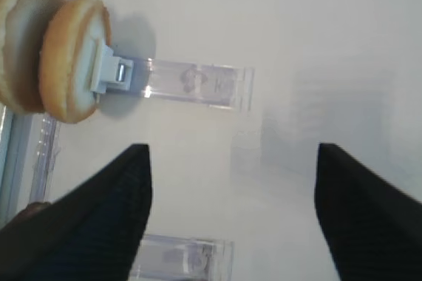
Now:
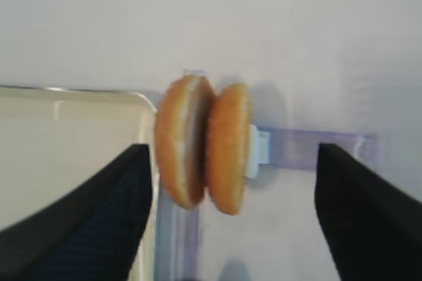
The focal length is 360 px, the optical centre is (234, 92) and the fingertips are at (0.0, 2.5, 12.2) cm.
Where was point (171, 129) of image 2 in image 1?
out of view
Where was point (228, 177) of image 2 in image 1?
[54, 75]
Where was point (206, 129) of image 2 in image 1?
[44, 31]
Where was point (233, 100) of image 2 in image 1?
[75, 3]
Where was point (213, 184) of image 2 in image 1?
[41, 84]
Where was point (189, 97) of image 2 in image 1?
out of view
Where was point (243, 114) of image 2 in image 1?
[80, 15]
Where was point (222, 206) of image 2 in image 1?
[50, 108]
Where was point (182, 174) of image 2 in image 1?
[1, 64]
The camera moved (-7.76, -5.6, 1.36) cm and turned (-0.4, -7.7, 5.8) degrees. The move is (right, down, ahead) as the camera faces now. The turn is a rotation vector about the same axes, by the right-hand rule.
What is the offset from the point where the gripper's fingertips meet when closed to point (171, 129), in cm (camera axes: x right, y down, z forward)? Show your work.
In image 1: out of view, so can't triangulate
Depth by eye ~ 21.9 cm
Right of the camera = (x - centre x) * depth / focal length = (171 - 234) * 21.9 / 360 = -3.8 cm
Down from the camera = (y - centre y) * depth / focal length = (129 - 92) * 21.9 / 360 = 2.3 cm
Offset = (right, down, depth) - fingertips = (-3.8, 2.3, 21.9) - (0.0, 2.5, 12.2) = (-3.8, -0.2, 9.7) cm
Between the fingers? no
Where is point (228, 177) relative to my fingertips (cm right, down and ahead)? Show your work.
In image 1: (54, 75)
Lens distortion: small
Corrected for the turn = (54, 75) rotated by (0.4, 7.7, -5.8) degrees = (110, 88)
Disparity in x = 110 - 228 = -118 px
Pixels from centre = 110 - 234 = -124 px
Depth = (focal length * move right - pixels from centre * move ahead) / disparity = (360 * (-7.76) - (-124) * 1.36) / (-118) = (-2793.6 - (-168.64)) / (-118) = -2624.96 / (-118) = 22.2 cm
Right of the camera = (x - centre x) * depth / focal length = (228 - 234) * 22.2 / 360 = -0.4 cm
Down from the camera = (y - centre y) * depth / focal length = (177 - 92) * 22.2 / 360 = 5.2 cm
Offset = (right, down, depth) - fingertips = (-0.4, 5.2, 22.2) - (0.0, 2.5, 12.2) = (-0.4, 2.7, 10.0) cm
Between the fingers? no
